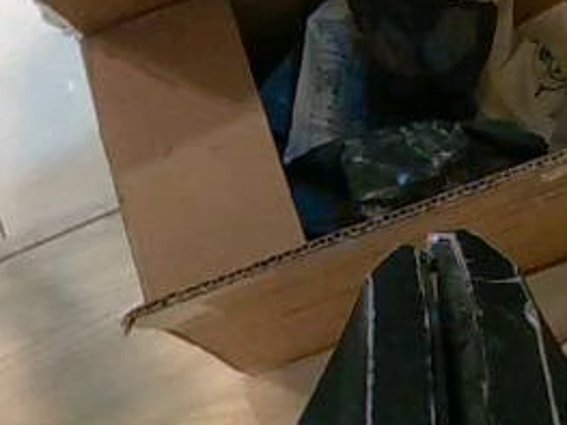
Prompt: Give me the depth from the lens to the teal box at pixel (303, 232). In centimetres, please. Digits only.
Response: not in the image

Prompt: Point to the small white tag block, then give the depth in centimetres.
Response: not found

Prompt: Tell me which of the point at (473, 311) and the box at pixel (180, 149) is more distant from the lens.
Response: box at pixel (180, 149)

